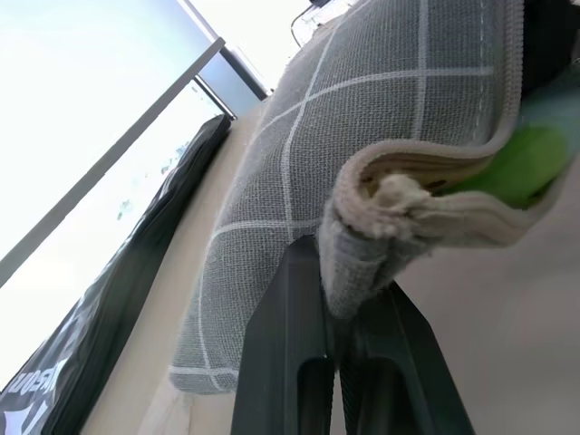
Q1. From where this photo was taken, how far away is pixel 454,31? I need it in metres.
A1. Looks like 0.093 metres.

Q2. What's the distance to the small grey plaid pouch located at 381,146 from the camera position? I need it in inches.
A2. The depth is 2.7 inches.

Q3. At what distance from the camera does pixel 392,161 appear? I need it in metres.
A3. It's roughly 0.070 metres from the lens.

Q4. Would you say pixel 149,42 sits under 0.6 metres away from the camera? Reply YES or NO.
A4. NO

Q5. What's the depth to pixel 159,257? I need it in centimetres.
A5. 42.1 centimetres from the camera.

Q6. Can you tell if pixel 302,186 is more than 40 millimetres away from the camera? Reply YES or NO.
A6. YES

